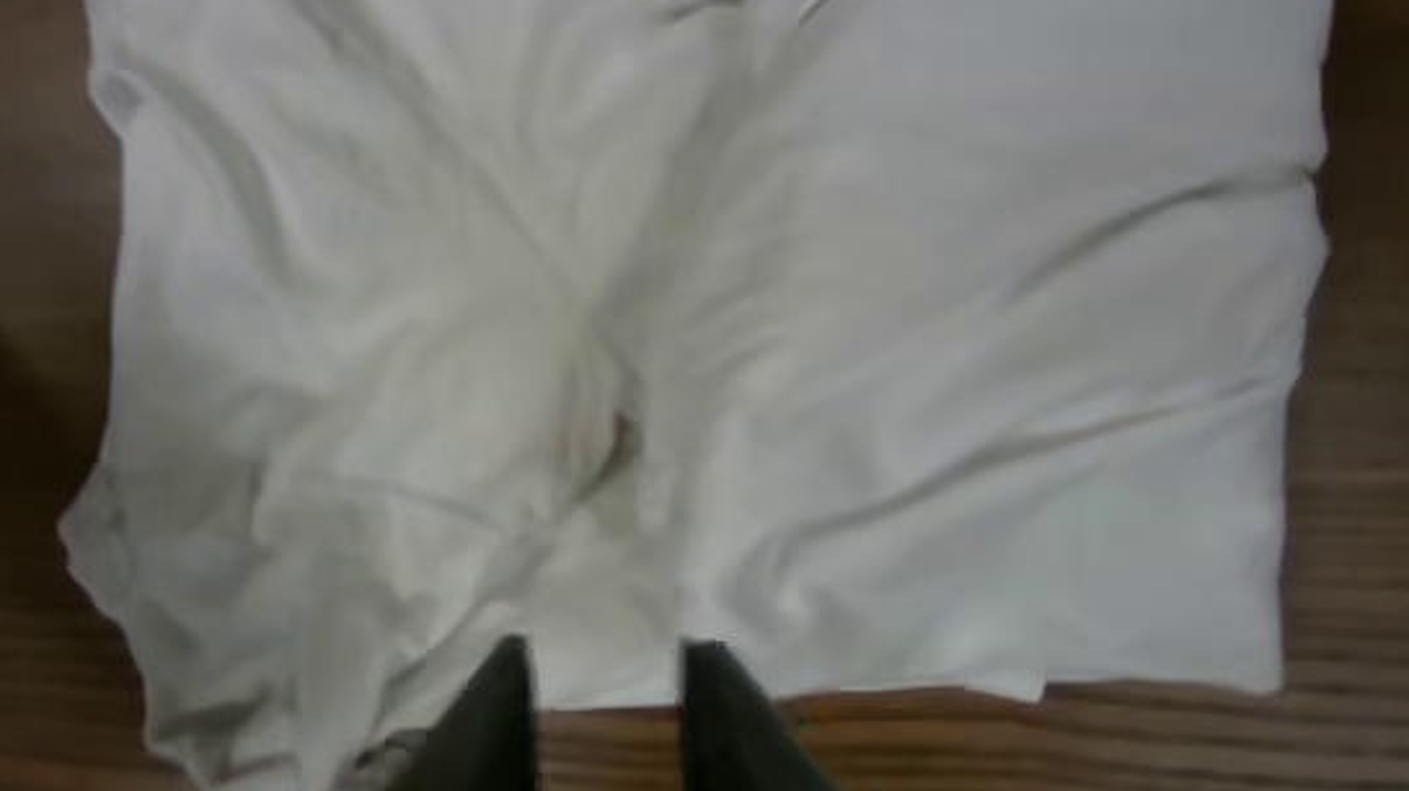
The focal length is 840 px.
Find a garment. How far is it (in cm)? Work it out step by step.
Position in the image: (712, 293)
Edge pixels: (112, 369), (1299, 369)
Span in the image = 1299 - 112 = 1187 px
Actual span ≈ 32.8 cm
Distance from the camera = focal length · actual span / span in the image = 840 · 32.8 / 1187 = 23.2 cm
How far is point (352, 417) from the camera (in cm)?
25.1
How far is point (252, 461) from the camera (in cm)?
25.7
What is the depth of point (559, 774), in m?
0.253
